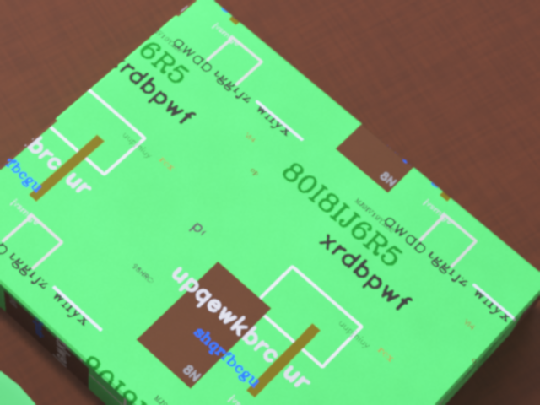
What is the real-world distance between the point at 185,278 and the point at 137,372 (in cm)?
3.5

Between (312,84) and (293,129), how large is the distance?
1.9 cm

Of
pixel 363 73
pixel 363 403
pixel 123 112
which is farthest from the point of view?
pixel 363 73

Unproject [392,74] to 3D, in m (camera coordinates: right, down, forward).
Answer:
(0.043, -0.045, 0.595)

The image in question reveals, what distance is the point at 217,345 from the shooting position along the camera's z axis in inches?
20.45

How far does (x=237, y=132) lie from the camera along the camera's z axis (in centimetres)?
55.3

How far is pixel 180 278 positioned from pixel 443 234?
8.7 centimetres

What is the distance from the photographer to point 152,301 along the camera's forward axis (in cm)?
52.4

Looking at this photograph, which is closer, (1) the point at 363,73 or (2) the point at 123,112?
(2) the point at 123,112

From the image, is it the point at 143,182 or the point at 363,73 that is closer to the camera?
the point at 143,182

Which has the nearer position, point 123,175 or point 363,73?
point 123,175

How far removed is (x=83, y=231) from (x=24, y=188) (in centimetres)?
2.4

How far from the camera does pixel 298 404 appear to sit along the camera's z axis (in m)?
0.514

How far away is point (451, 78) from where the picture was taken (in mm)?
597

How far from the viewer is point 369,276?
1.756ft

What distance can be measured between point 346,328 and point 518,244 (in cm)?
7.9

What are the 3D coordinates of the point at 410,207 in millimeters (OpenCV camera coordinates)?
(46, 2, 548)

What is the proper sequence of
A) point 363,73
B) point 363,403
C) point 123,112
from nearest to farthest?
point 363,403
point 123,112
point 363,73

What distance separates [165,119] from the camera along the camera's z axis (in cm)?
55.2

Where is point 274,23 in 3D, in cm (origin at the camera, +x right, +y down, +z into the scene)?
(0.2, -6.4, 59.9)

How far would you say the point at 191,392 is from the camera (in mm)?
512

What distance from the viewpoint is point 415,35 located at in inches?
23.74
